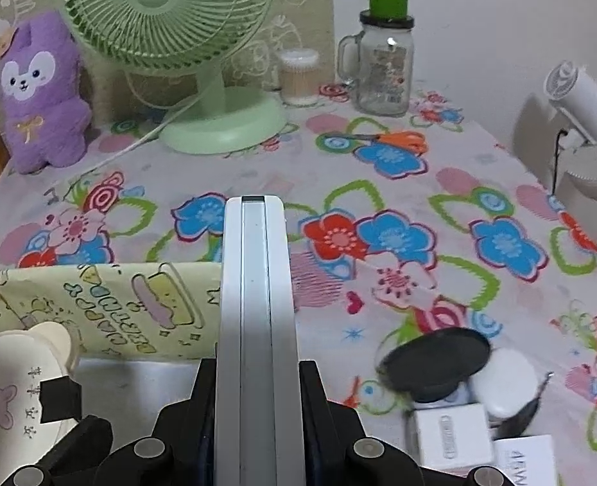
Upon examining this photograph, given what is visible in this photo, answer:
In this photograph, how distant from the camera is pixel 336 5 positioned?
52.8 centimetres

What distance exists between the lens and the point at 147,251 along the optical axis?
338mm

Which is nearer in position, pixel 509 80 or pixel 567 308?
pixel 567 308

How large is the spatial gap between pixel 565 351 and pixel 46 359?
0.339 meters

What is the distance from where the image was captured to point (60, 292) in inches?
7.77

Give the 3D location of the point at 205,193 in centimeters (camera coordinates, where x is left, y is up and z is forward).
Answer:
(9.5, 5.1, 39.8)

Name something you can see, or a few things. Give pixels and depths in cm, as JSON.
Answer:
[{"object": "black round lid", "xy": [437, 357], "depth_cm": 23.4}, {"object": "white oval case", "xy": [510, 384], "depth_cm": 22.1}, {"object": "flowered counter", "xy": [421, 191], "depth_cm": 39.3}, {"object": "bin", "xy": [106, 296], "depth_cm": 20.1}, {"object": "white box", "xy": [526, 465], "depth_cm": 17.4}, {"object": "white charger", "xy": [449, 433], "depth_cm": 19.5}]

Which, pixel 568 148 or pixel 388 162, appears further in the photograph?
pixel 568 148

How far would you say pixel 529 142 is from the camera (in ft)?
2.622

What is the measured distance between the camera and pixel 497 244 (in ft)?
1.111

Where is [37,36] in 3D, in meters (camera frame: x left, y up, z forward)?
(0.339, 0.289, 0.394)

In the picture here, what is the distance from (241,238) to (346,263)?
206 millimetres

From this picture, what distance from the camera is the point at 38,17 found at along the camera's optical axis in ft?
1.294

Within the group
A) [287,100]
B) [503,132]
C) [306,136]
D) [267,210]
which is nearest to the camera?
[267,210]

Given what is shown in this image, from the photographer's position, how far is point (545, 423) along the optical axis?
21.4 cm

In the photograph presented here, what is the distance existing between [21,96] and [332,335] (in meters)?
0.475

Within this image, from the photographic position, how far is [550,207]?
381 millimetres
